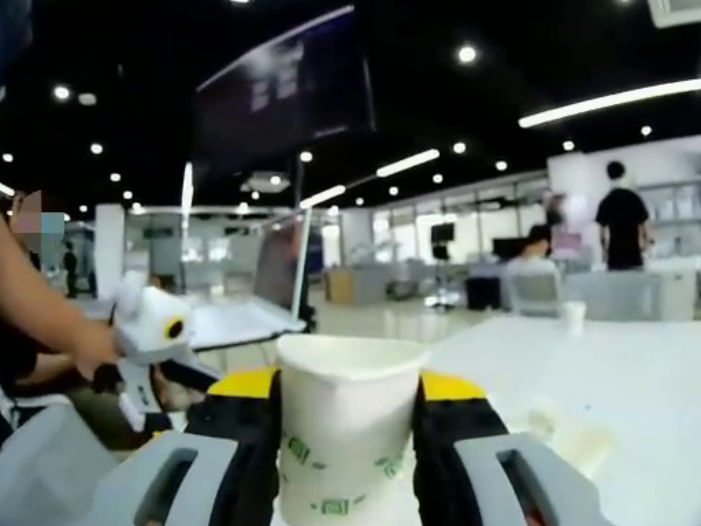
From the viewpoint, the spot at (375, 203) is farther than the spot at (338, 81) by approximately 523.7 cm.
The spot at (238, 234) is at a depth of 571.7 cm.
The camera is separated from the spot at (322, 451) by 7.9 cm.
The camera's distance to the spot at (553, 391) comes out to 42.6 cm.
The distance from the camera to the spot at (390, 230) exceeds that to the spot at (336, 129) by 507.5 cm.
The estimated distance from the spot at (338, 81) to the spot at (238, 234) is 569.8 cm.
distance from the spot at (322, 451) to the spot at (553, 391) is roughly 57.0 cm
